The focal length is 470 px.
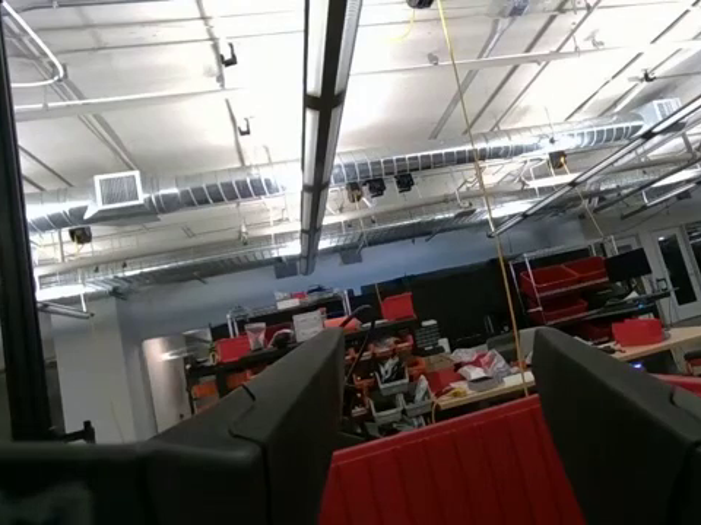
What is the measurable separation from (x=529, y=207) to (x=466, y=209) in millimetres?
746

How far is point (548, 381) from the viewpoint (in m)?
0.094

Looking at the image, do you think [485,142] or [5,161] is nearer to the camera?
[5,161]

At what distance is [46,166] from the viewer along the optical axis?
3910mm

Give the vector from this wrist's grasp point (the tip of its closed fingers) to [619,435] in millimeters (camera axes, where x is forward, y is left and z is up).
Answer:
(-39, -21, -8)

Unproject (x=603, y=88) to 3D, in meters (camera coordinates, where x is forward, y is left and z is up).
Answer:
(4.133, -2.324, 1.601)

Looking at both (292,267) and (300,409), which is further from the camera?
(292,267)

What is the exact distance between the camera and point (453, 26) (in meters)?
3.120

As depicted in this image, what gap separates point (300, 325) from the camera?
238.2 centimetres

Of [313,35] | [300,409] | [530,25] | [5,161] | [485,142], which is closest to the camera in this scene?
[300,409]

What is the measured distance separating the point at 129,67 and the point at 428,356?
254.0cm

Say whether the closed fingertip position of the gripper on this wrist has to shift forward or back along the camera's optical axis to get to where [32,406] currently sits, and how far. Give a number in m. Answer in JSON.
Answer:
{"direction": "forward", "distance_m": 0.566}

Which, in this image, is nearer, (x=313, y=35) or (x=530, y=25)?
(x=313, y=35)

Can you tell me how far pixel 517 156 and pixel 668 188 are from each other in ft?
7.429

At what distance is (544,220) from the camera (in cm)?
550.6

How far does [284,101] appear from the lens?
3.572 metres

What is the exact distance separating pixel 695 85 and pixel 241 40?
4287 millimetres

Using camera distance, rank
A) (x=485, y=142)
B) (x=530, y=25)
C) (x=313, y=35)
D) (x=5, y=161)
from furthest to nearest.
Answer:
(x=485, y=142), (x=530, y=25), (x=313, y=35), (x=5, y=161)

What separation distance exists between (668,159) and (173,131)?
16.909ft

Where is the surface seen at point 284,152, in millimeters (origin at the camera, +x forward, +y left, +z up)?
(4276, 579, 979)

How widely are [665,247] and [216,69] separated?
505.7 centimetres

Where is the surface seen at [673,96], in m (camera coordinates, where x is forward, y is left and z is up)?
(4.457, -3.249, 1.668)

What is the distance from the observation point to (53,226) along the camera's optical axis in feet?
13.882

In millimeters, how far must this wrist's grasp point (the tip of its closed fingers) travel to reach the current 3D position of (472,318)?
5013

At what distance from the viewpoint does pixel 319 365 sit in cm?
8.4

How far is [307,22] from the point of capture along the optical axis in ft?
5.953

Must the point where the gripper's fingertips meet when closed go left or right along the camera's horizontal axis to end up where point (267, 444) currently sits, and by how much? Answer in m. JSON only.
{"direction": "left", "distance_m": 0.031}
